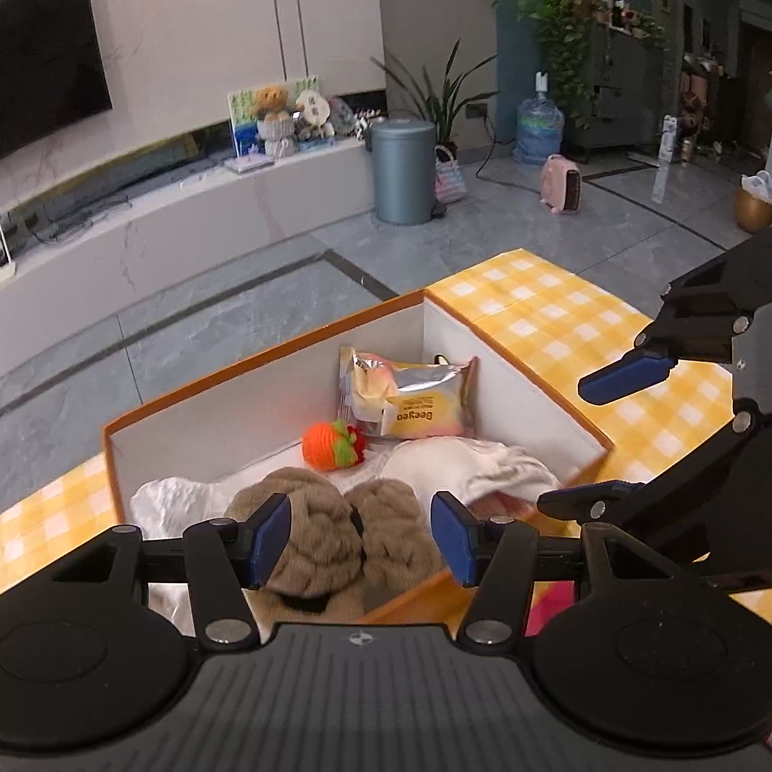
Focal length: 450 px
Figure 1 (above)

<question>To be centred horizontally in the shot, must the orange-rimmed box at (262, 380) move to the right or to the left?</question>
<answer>right</answer>
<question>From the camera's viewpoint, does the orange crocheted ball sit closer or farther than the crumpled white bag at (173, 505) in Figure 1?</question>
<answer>farther</answer>
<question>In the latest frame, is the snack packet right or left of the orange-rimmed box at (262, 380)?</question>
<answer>right</answer>
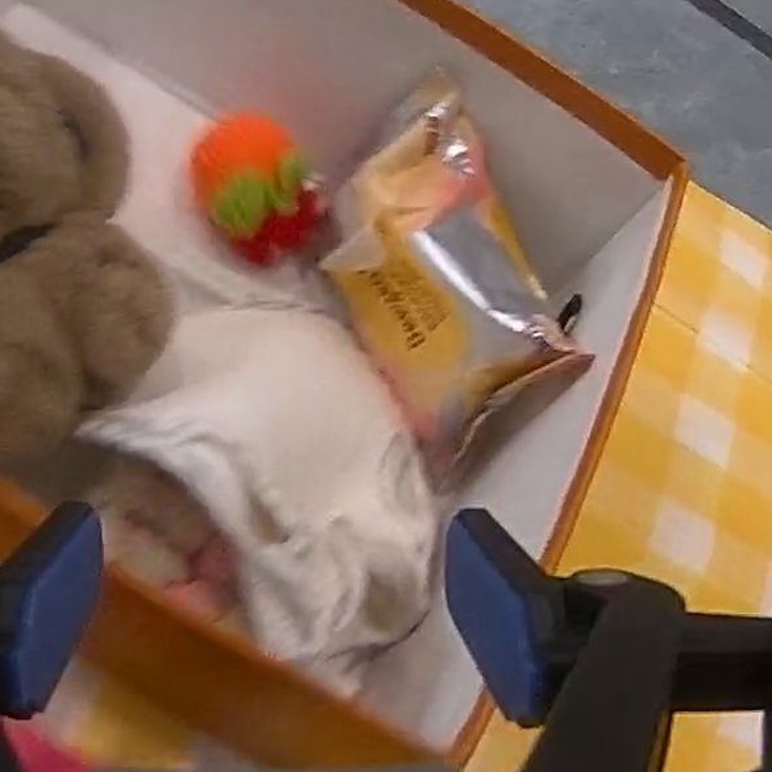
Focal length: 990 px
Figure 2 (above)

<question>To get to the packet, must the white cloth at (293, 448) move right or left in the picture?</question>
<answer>right</answer>
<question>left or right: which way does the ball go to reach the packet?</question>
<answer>right</answer>
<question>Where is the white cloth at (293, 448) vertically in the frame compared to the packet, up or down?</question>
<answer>down</answer>
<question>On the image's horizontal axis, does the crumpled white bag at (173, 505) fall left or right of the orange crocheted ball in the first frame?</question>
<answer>left</answer>
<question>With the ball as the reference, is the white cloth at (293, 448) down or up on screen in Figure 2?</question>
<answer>down</answer>
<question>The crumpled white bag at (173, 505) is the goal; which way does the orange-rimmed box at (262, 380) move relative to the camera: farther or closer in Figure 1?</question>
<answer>closer</answer>
